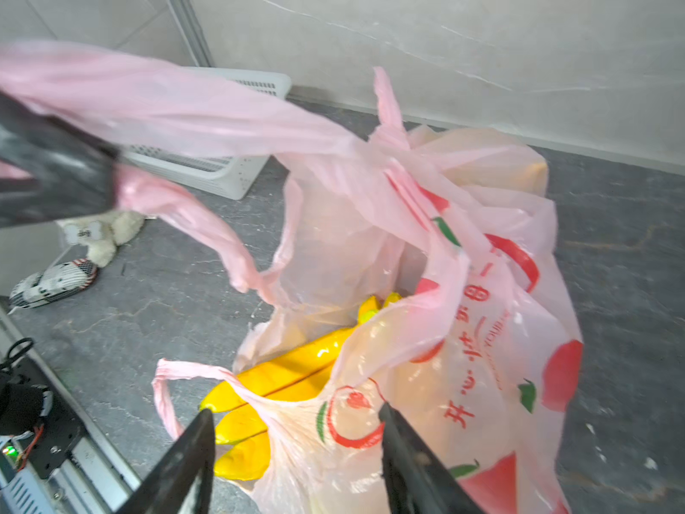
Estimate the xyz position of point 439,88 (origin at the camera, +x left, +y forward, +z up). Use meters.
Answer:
(-0.170, 0.556, 0.287)

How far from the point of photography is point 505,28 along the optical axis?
0.453m

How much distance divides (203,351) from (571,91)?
2.165ft

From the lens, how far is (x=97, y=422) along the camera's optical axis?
0.372 metres

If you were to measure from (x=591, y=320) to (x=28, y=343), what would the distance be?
859 millimetres

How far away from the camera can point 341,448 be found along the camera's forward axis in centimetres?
17.2

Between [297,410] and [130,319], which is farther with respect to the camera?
[130,319]

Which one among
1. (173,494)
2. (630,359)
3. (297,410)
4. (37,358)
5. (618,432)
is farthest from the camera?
(37,358)

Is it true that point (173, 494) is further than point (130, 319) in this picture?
No

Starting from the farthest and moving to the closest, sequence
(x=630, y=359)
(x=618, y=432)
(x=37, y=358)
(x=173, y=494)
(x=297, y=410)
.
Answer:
1. (x=37, y=358)
2. (x=630, y=359)
3. (x=618, y=432)
4. (x=297, y=410)
5. (x=173, y=494)

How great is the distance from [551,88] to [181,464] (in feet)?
2.034

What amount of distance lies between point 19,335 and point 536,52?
957mm

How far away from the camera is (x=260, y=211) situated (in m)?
0.524

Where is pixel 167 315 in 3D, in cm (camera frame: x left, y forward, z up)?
(29.3, 44.1, -9.1)

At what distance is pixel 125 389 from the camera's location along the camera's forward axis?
39.1 cm

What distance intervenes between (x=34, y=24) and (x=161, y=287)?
19.53 inches

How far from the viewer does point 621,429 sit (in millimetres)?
344

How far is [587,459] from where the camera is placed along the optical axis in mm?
333

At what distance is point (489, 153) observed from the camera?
12.77 inches

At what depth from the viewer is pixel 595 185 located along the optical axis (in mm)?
483

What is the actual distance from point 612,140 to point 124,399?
0.828 m

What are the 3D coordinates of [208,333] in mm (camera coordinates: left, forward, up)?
(211, 422, -110)

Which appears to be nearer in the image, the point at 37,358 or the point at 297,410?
the point at 297,410
